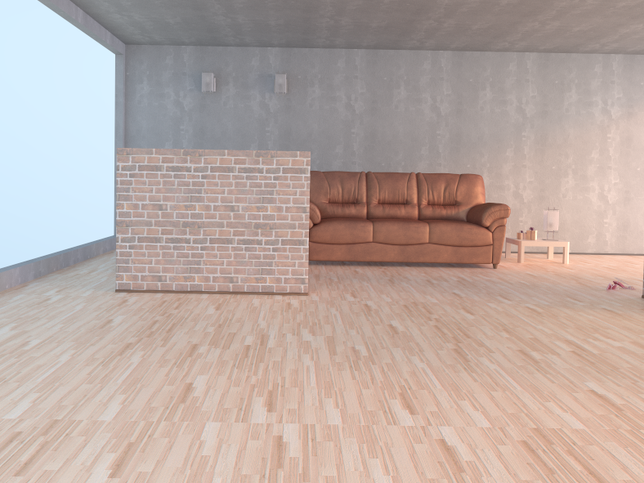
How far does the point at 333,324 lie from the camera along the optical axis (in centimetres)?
428

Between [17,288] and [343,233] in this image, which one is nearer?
[17,288]

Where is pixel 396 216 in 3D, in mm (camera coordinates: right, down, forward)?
(802, -274, 7817)

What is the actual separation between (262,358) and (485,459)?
1.42 meters

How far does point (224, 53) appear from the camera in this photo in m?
8.76

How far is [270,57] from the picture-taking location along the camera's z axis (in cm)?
878

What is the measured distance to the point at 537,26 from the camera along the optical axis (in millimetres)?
7427

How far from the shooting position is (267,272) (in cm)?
532

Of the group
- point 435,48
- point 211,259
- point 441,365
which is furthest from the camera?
point 435,48

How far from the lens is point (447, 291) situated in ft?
18.8

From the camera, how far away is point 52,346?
3.55m

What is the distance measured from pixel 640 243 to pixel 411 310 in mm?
5489

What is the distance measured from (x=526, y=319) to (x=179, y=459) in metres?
2.98

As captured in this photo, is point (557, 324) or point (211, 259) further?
point (211, 259)

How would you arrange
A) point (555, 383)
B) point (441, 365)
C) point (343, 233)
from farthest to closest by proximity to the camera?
point (343, 233) > point (441, 365) > point (555, 383)

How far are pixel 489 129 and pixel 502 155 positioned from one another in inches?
14.0

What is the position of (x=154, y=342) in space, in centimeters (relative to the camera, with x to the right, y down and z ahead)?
(-85, 52, 370)

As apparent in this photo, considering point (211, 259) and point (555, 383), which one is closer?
point (555, 383)

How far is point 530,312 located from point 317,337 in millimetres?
1682

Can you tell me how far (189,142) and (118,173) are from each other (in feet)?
12.1

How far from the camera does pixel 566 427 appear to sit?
8.45ft

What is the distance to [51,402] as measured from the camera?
8.80ft

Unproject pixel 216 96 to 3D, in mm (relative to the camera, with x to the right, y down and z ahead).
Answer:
(-1299, -1775, 8799)
